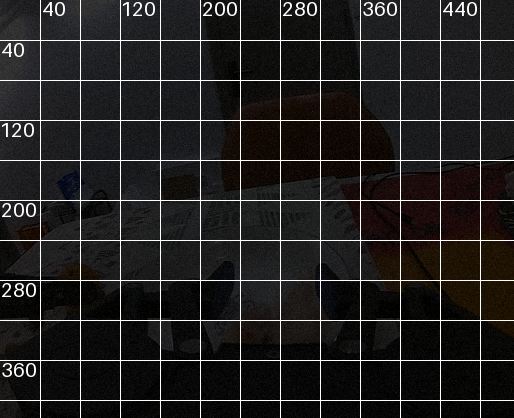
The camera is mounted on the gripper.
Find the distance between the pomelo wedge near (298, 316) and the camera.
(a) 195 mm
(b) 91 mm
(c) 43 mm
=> a
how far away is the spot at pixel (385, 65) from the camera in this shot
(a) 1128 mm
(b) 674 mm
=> a
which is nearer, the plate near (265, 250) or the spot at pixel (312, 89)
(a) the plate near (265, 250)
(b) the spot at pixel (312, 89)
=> a
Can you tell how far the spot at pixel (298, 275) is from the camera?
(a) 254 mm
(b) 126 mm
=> a
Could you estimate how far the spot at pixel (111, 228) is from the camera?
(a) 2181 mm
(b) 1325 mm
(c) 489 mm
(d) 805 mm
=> c
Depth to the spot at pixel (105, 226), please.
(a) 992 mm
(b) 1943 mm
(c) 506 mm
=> c
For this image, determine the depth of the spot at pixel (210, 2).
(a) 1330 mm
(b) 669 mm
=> a
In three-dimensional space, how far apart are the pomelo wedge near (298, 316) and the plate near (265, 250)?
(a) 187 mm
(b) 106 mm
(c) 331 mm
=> b
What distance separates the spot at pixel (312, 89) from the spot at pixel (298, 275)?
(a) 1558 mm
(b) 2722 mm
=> a
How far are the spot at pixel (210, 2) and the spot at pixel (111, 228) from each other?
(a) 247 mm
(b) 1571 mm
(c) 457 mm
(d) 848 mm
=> b
